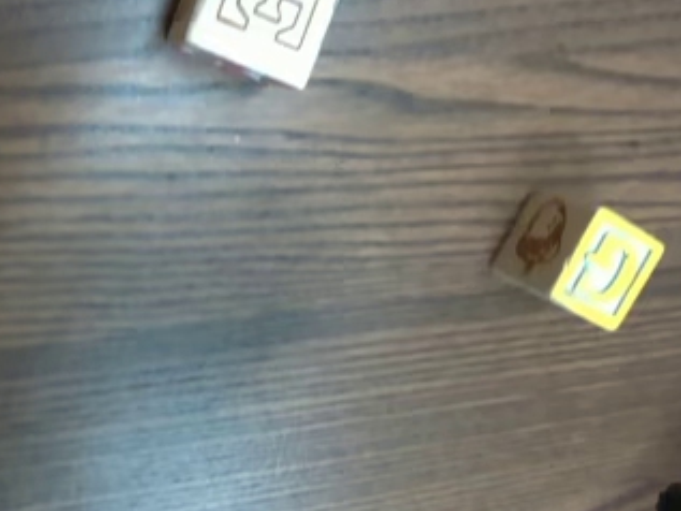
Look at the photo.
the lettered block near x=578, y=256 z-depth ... 7.7 in
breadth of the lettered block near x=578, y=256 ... 1.6 in
